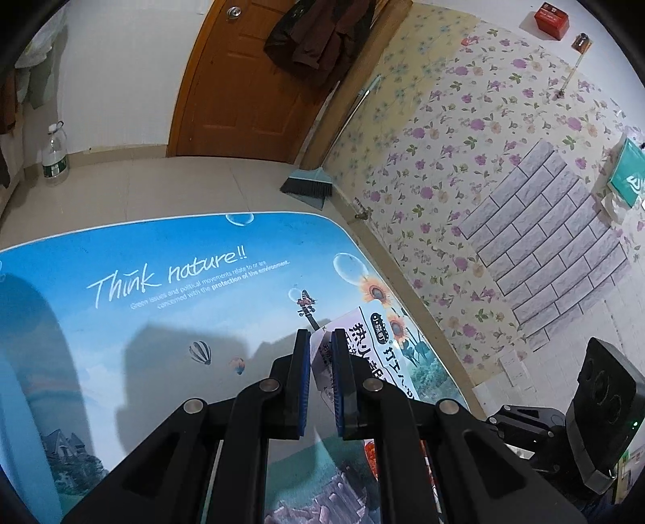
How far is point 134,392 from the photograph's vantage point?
0.366 ft

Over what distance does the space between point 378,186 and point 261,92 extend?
877mm

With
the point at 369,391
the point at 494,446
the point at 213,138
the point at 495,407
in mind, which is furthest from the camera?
the point at 213,138

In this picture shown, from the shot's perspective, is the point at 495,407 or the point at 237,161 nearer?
the point at 495,407

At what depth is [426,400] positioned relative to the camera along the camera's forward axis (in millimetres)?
210

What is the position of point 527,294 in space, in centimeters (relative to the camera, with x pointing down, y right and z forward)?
(8.9, 84.6, 75.5)

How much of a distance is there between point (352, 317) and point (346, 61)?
1.443 metres

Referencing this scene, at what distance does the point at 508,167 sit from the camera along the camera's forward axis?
73.7 centimetres

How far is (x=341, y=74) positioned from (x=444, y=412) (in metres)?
1.540

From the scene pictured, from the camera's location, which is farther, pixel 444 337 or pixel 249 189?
pixel 249 189

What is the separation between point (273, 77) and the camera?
3.478 feet

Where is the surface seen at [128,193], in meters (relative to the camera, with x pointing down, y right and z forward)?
(-0.373, -0.908, 0.857)

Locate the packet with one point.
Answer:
[379,343]

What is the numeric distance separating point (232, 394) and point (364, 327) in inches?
3.92

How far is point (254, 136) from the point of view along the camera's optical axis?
1.342m

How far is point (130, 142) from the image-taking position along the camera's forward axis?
0.918 metres

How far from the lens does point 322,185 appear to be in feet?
4.594

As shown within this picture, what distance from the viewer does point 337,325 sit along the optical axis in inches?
5.58
